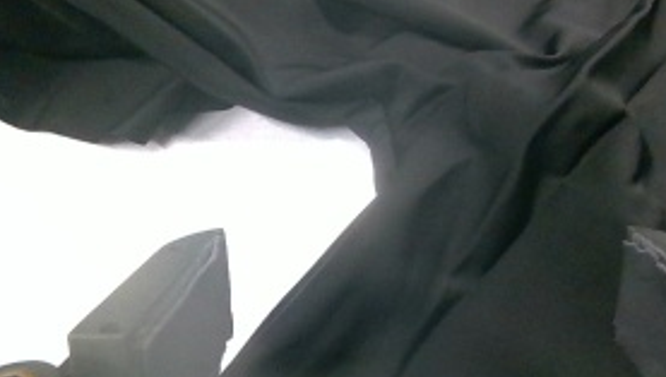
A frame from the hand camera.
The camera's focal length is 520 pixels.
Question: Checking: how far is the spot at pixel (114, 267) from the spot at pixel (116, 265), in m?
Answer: 0.001 m

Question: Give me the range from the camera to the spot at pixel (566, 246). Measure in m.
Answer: 0.139 m

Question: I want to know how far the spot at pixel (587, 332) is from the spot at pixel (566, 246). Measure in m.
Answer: 0.024 m

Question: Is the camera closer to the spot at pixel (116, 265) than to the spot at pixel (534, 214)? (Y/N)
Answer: N

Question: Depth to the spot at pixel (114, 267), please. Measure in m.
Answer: 0.171 m

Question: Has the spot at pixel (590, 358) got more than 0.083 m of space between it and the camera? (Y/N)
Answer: Y

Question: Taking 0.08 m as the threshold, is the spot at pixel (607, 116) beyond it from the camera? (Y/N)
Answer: Y

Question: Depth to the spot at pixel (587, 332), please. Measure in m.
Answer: 0.129 m

